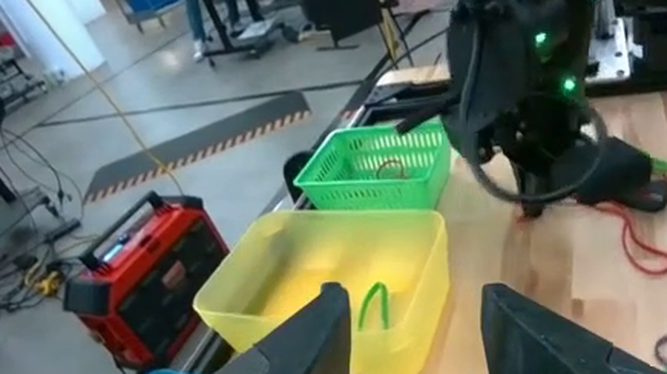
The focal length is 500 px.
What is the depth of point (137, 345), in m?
1.536
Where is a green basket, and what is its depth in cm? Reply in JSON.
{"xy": [376, 167], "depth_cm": 59.5}
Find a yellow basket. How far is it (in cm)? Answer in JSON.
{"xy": [301, 250], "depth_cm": 48.6}
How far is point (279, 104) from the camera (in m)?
3.272
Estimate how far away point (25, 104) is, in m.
5.032
